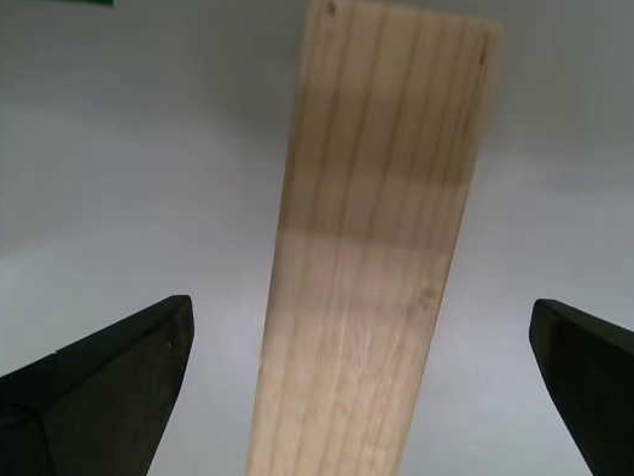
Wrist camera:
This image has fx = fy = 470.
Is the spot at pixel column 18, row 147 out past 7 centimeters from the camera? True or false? True.
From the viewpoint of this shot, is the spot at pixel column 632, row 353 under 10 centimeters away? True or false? True.
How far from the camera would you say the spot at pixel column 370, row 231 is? Around 9.7 centimeters.
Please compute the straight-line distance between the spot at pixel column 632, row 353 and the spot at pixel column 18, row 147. Around 19.1 centimeters.
